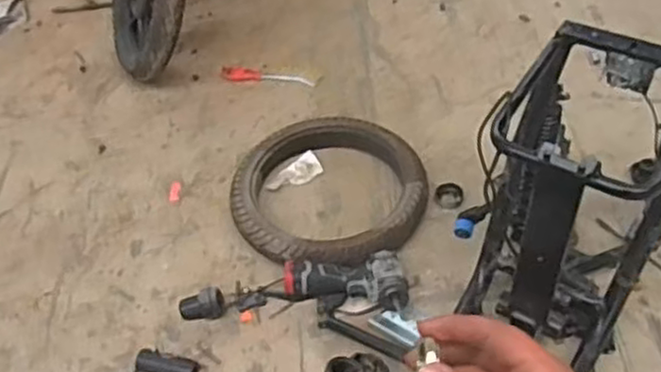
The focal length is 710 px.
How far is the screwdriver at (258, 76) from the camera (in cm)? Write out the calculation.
Edges: (222, 76), (314, 82)
True size across the line of sight ≈ 21.6 cm
Apparent size = √((314 − 222)² + (82 − 76)²) = 92 px
Depth = focal length × true size / apparent size = 710 × 21.6 / 92 = 166.7 cm
